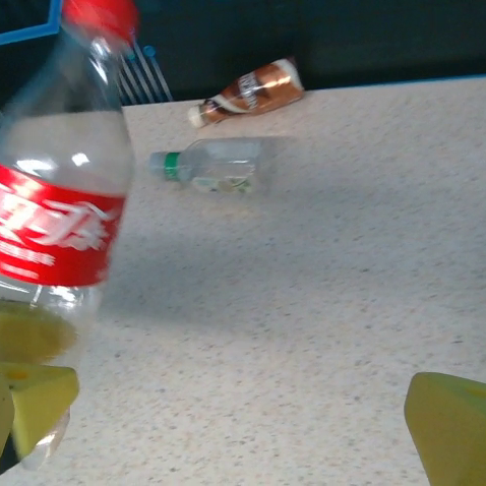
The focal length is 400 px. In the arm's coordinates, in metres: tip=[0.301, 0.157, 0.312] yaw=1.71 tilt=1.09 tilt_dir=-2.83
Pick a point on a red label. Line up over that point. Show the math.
Red label: pixel (45, 234)
Going straight down, the gripper lands at: (320, 483)
Error right in the picture ≈ -0.079 m
Error up in the picture ≈ 0.078 m
Picture right, in the arm's axes = (cos(yaw), sin(yaw)) = (cos(1.71), sin(1.71)) = (-0.139, 0.990)
Picture up, in the arm's axes = (-sin(yaw), cos(yaw)) = (-0.990, -0.139)
Move = error right × picture right + error up × picture up = -0.079 × (-0.139, 0.990) + 0.078 × (-0.990, -0.139) = (-0.066, -0.089) m
New position = tip + move = (0.301, 0.157) + (-0.066, -0.089) = (0.235, 0.068) m
Distance to move = √((-0.066)² + (-0.089)²) = 0.111 m
Already lined up (within 0.02 m)? 0.111 ≥ 0.02, so no
